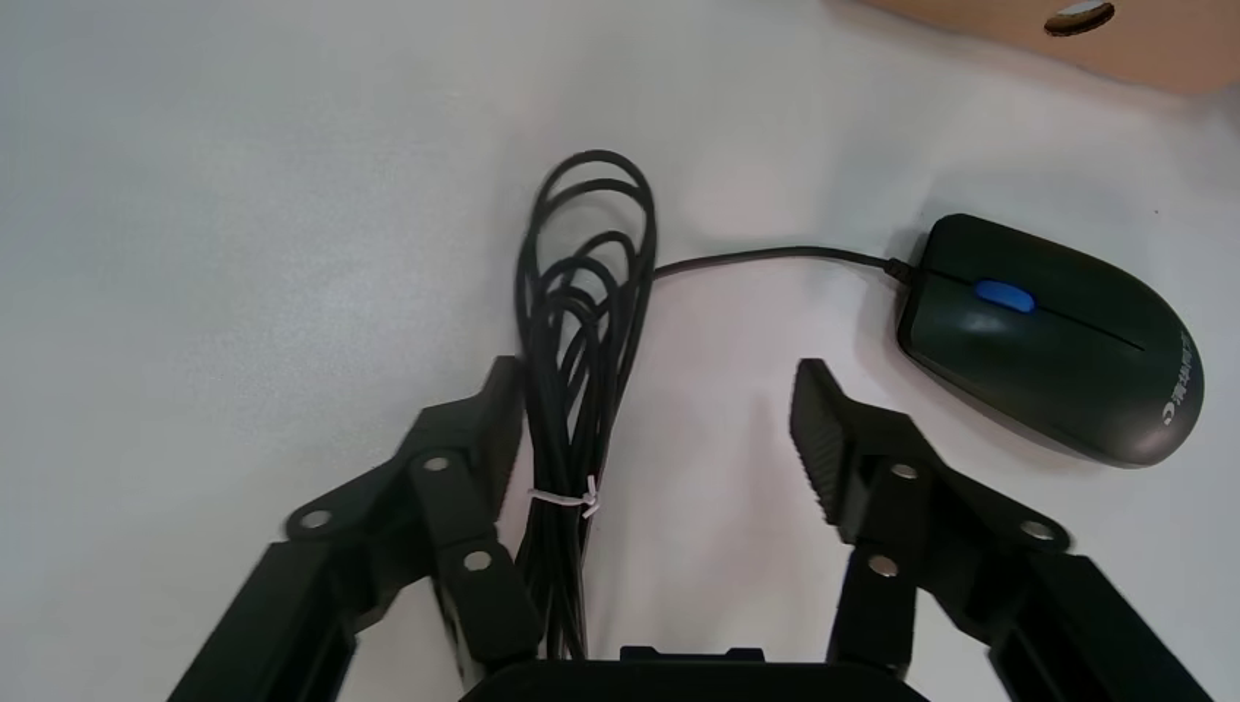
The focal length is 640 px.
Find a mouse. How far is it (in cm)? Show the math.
Position in the image: (1053, 335)
Endpoints: (1003, 414), (1084, 253)
Size in pixels = √((1084 - 1003)² + (414 - 253)²) = 180 px
True size ≈ 5.7 cm
Distance from the camera = focal length · true size / size in pixels = 640 · 5.7 / 180 = 20.3 cm
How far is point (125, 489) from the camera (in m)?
0.162
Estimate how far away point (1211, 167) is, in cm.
23.7
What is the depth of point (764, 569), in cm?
19.0
